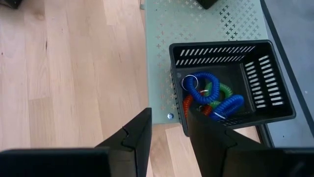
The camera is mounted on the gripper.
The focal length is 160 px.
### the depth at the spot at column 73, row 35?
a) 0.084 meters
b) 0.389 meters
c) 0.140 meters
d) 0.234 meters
b)

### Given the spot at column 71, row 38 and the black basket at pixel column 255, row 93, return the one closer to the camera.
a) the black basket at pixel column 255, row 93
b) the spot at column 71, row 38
a)

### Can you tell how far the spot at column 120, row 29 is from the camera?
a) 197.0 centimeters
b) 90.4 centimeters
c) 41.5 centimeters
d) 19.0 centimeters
c)

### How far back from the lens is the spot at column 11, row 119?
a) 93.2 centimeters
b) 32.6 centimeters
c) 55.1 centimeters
b)

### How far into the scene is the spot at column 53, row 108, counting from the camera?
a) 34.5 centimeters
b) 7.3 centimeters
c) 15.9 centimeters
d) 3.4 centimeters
a)

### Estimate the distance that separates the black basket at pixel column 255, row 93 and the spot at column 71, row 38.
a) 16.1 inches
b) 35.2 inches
a)

